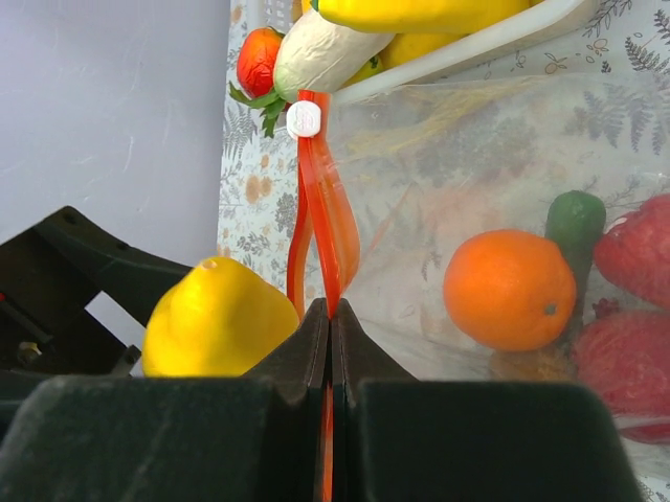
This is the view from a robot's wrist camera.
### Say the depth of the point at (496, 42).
Measured from the camera, the point at (496, 42) is 9.4 inches away.

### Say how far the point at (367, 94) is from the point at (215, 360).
The direct distance between the point at (367, 94) and the point at (215, 360) works out to 9.7 inches.

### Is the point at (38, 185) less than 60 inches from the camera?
yes

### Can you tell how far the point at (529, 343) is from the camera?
The camera is separated from the point at (529, 343) by 10.0 inches.

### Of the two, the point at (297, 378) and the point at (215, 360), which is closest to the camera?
In this photo, of the point at (297, 378) and the point at (215, 360), the one closer to the camera is the point at (297, 378).

